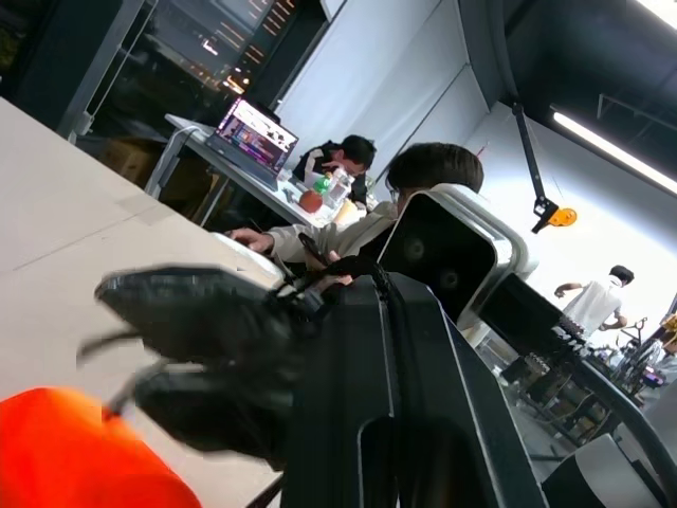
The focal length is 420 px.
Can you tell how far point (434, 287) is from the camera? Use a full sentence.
Point (434, 287) lies at roughly 5.7 in from the camera.
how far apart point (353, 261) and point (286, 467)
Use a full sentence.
Going straight from point (353, 261) to point (286, 467) covers 3.6 in.
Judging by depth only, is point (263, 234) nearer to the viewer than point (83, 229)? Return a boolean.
false
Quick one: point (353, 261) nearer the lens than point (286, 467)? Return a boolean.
false
